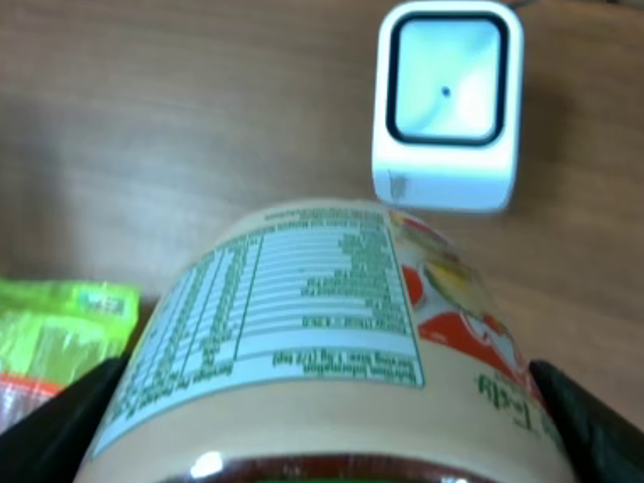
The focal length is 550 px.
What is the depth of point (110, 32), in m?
0.506
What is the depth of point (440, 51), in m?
0.344
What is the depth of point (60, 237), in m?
0.444
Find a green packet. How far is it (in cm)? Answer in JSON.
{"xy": [49, 328], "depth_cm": 39.1}
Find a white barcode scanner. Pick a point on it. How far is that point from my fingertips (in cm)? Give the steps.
Where the fingertips would meet: at (329, 387), depth ≈ 9.5 cm
White barcode scanner: at (450, 41), depth ≈ 34.2 cm
Forward = object depth − fingertip depth = 34.2 − 9.5 = 24.7 cm
Right of the fingertips ≈ 7.5 cm
Down from the fingertips ≈ -12.6 cm
Distance = √(forward² + right² + down²) = √(24.7² + 7.5² + (-12.6)²) = 28.7 cm
